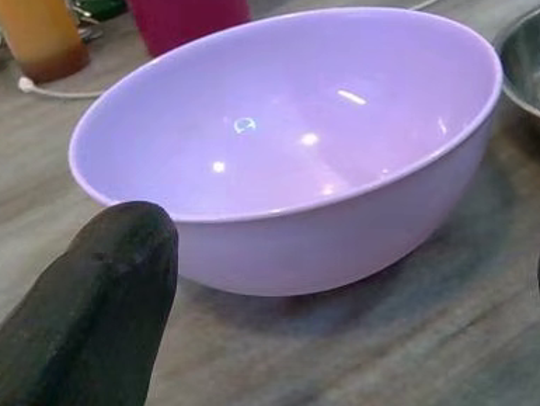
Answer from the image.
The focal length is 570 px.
**Question:** To grasp the lilac bowl near <289, 135>, what opening width is needed?
**Answer:** I'd put it at 4.5 inches.

**Question:** distance from camera to the lilac bowl near <289, 135>?
**Answer:** Depth: 10.0 inches.

